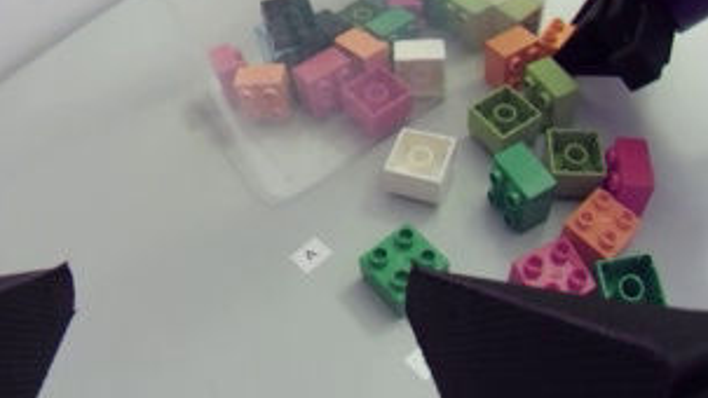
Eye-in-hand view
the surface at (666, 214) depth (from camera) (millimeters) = 265
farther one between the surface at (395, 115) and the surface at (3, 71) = surface at (3, 71)
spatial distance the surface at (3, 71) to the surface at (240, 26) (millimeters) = 396
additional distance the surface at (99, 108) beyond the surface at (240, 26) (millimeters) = 183
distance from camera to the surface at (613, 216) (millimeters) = 249
